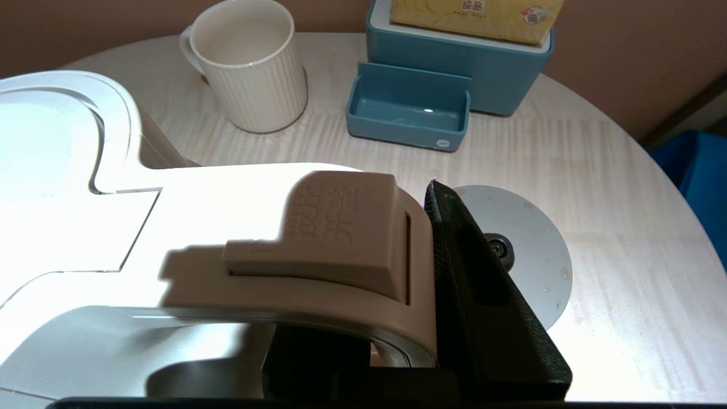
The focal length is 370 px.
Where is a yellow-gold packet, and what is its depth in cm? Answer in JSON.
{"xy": [477, 17], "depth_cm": 30.5}
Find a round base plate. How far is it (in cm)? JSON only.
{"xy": [527, 250], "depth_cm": 31.7}
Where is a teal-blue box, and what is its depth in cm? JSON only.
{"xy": [454, 69], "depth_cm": 34.8}
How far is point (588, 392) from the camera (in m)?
0.275
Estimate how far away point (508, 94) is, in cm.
36.4
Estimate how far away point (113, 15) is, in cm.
43.2
